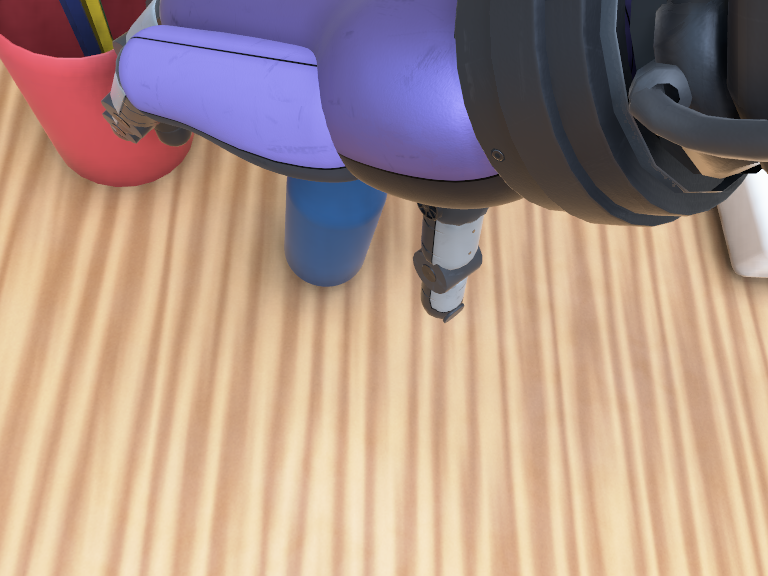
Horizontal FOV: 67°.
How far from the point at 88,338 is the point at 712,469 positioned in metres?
0.495

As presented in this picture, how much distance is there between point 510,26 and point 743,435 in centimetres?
49.3

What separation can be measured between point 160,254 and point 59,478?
172mm

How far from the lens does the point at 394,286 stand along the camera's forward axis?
1.573 feet

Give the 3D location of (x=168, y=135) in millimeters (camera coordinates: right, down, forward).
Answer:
(-137, -97, 372)

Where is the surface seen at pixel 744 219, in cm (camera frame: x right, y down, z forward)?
(32.3, -6.1, 52.4)

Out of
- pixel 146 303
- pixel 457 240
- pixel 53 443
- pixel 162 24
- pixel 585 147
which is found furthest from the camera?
pixel 146 303

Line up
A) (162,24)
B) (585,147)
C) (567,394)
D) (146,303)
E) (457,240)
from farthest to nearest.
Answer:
(567,394) → (146,303) → (457,240) → (162,24) → (585,147)

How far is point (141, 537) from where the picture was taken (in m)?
0.386

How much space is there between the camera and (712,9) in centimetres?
9.5

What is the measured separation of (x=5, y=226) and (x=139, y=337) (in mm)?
135

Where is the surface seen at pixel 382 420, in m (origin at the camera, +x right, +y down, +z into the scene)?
(-0.001, 0.100, 0.440)

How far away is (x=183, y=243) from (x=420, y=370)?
21.2 cm

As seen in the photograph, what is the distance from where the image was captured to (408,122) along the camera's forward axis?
14.7cm

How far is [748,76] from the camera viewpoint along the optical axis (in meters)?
0.091

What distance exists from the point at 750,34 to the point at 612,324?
444mm

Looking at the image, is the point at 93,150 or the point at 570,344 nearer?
the point at 93,150

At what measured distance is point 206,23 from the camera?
205 millimetres

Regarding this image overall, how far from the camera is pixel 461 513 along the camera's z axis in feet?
1.400

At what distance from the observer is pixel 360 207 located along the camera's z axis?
0.360 meters

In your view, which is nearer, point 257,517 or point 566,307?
point 257,517

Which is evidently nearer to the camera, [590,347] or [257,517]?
[257,517]

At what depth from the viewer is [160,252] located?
1.494 ft
